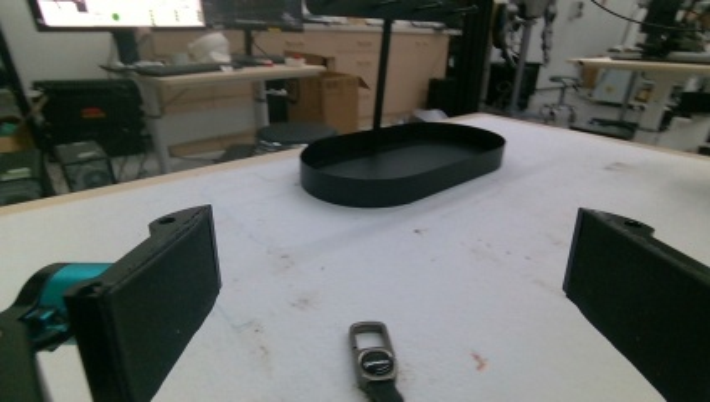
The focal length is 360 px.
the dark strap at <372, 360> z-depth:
0.181 m
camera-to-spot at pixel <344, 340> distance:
0.201 m
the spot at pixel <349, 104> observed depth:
2.234 m
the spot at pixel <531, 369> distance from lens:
0.186 m
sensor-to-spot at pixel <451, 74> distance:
3.532 m
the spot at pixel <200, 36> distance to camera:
1.894 m
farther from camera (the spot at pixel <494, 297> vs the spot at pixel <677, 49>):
the spot at pixel <677, 49>
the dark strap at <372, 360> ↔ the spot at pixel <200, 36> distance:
2.122 m
